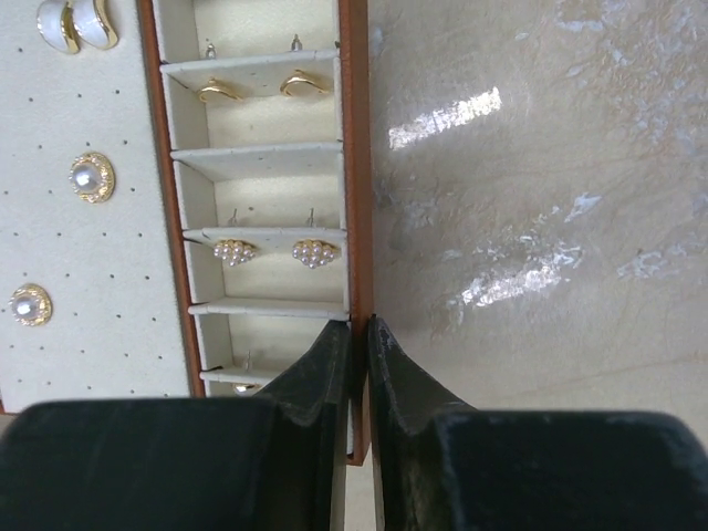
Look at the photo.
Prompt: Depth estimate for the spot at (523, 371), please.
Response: 19.7 centimetres

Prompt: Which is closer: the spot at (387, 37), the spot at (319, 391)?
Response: the spot at (319, 391)

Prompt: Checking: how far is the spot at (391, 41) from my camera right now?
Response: 17.3 centimetres

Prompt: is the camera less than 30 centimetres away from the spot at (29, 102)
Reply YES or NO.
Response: YES

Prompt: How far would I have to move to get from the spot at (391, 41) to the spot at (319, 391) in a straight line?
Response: 14.8 centimetres

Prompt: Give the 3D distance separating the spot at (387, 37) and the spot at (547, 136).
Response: 7.5 centimetres

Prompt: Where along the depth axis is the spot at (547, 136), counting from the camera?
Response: 17.4 centimetres

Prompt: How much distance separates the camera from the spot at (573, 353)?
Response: 19.2 centimetres

